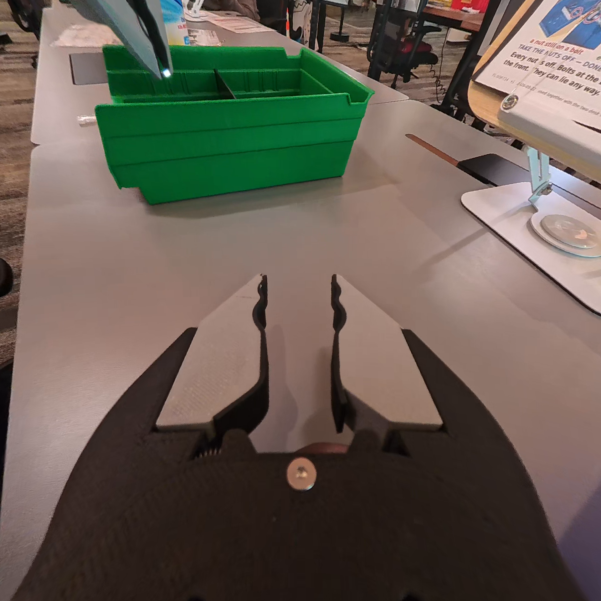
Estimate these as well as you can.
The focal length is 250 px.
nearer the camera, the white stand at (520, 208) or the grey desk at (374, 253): The grey desk
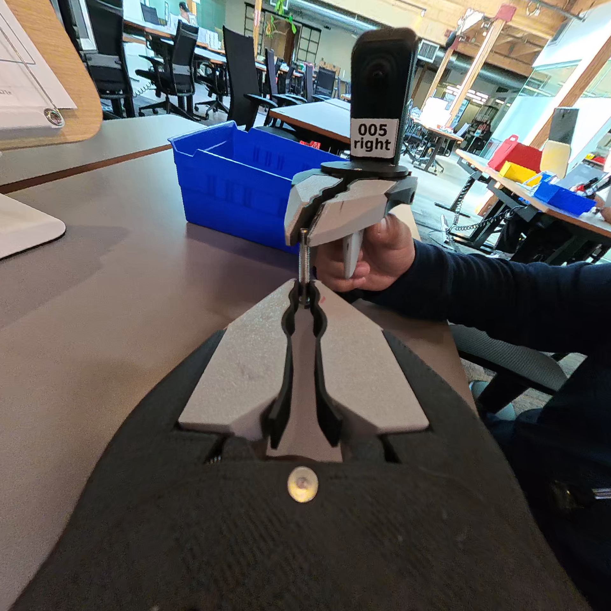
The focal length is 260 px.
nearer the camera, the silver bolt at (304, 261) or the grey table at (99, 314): The silver bolt
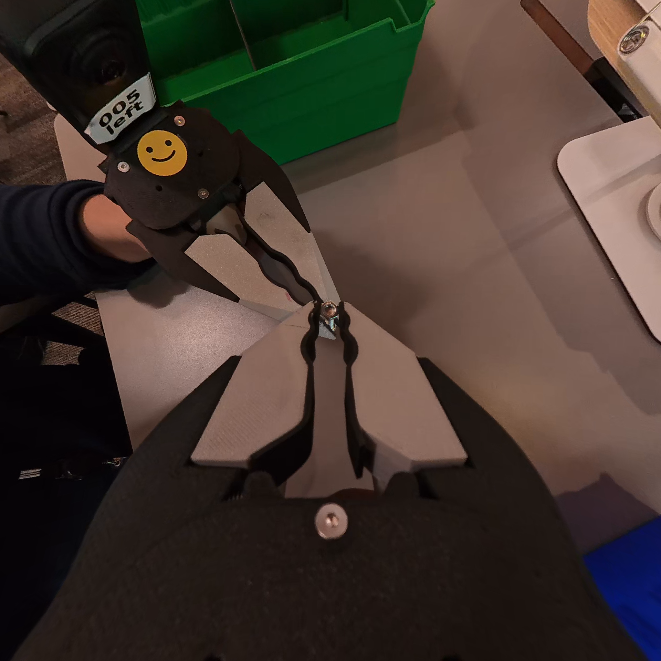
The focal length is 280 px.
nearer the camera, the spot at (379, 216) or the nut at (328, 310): The nut at (328, 310)
